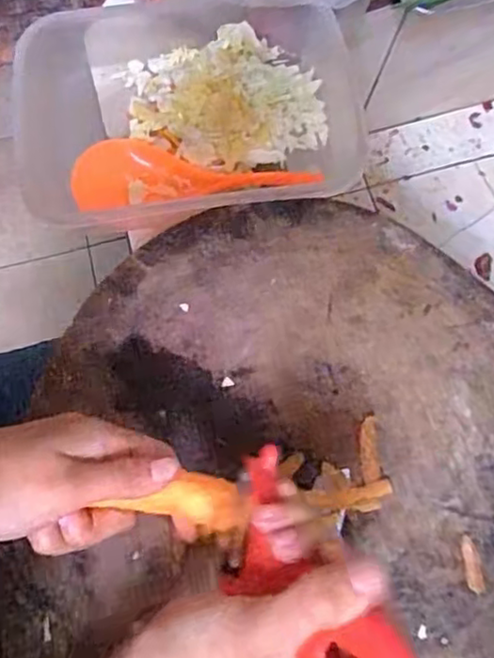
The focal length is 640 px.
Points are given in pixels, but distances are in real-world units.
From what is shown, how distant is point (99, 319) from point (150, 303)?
0.03 m

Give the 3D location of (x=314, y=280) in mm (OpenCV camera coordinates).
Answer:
(43, -35, 433)

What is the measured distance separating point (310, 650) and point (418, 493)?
18.1 cm

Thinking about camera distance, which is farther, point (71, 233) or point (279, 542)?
point (71, 233)

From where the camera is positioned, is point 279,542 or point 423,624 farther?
point 423,624

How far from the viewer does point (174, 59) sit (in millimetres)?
494

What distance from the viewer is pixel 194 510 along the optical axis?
31.9 centimetres

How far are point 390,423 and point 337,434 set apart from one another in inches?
1.30

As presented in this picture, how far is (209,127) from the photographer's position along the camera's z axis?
472 millimetres

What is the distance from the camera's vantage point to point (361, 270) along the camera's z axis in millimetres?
437

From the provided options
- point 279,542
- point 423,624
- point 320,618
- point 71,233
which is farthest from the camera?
point 71,233

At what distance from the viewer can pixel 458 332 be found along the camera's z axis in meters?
0.43

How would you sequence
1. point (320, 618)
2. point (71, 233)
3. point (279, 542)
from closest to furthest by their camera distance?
point (320, 618) < point (279, 542) < point (71, 233)

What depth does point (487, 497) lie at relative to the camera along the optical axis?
0.42 metres

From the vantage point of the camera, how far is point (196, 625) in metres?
0.26

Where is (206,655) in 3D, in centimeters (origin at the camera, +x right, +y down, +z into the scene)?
(-1.6, 11.1, 25.9)

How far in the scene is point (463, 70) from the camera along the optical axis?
711 millimetres

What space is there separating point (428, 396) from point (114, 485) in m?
0.21

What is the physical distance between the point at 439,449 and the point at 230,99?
27.1cm

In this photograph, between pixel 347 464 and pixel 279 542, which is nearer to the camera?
pixel 279 542

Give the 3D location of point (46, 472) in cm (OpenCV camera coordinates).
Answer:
(-8.5, 5.7, 28.2)

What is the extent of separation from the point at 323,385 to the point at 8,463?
8.05 inches

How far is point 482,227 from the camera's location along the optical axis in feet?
2.62
